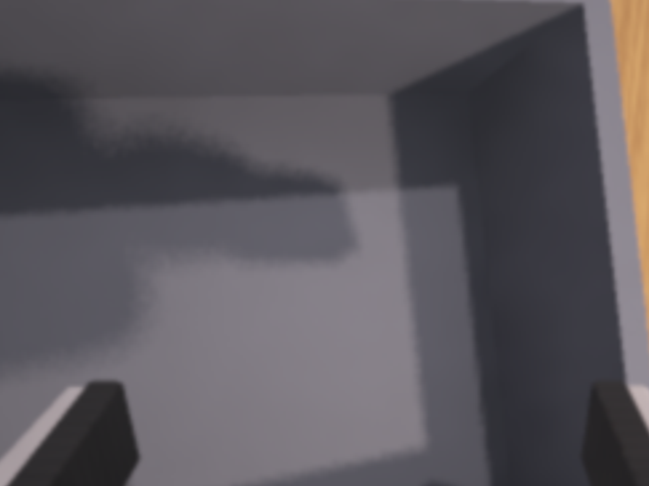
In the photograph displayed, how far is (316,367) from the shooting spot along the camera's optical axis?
181 mm

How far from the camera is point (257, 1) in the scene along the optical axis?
0.399 feet

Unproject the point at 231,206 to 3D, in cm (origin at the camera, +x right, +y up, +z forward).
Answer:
(-2.4, 1.0, 18.0)

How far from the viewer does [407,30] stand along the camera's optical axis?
0.14 m

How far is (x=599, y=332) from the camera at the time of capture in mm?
132

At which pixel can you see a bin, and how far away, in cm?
[263, 303], 18.0 cm

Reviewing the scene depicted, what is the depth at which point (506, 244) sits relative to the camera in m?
0.17

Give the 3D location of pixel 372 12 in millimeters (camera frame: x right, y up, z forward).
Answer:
(11, 47, 128)

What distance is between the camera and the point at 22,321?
0.560ft

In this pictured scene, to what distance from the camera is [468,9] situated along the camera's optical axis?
0.422ft

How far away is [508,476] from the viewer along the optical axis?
0.613 ft
